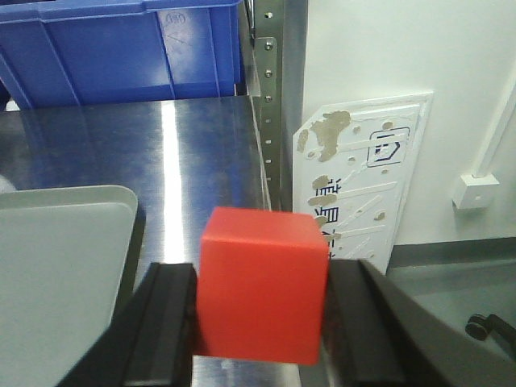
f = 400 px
Query: From this photo, how wide is the red block seen at 264,273?
Result: I'd say 31mm.
